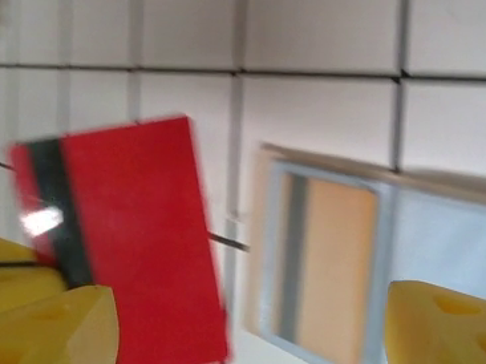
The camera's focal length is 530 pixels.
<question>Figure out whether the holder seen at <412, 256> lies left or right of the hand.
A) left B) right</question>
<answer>B)</answer>
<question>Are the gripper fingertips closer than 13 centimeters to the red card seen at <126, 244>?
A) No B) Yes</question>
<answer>B)</answer>
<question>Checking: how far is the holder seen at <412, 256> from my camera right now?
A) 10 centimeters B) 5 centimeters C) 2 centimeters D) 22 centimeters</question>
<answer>D)</answer>
